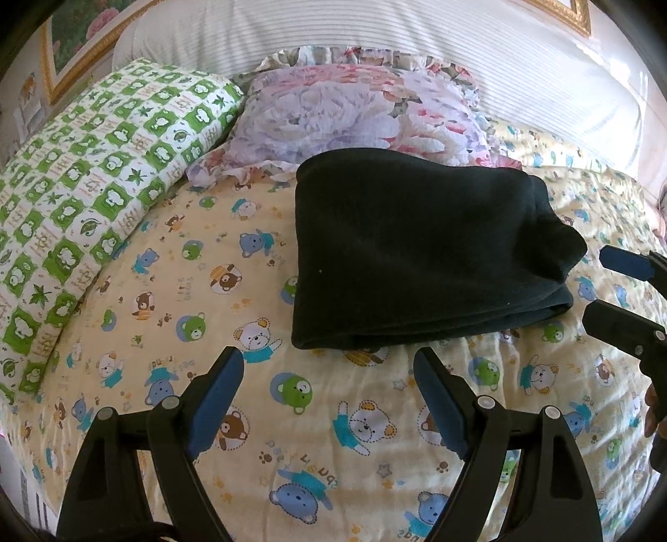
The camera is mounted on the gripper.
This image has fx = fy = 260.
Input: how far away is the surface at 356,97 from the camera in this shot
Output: 264 mm
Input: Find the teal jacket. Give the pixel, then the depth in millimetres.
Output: not in frame
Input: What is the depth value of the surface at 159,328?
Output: 174 mm
